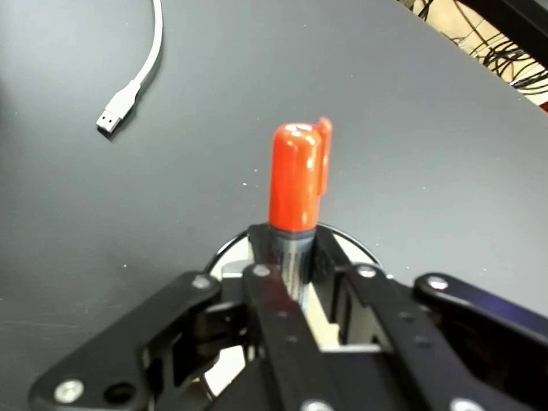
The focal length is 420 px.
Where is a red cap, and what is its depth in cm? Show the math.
Location: (302, 142)
Edge pixels: (293, 231), (304, 124)
Size in pixels = √((304 − 293)² + (231 − 124)²) = 108 px
Physical size ≈ 3.8 cm
Distance = focal length × physical size ÷ size in pixels = 420 × 3.8 ÷ 108 = 14.8 cm
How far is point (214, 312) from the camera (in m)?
0.117
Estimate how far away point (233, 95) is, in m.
0.308
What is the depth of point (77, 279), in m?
0.258
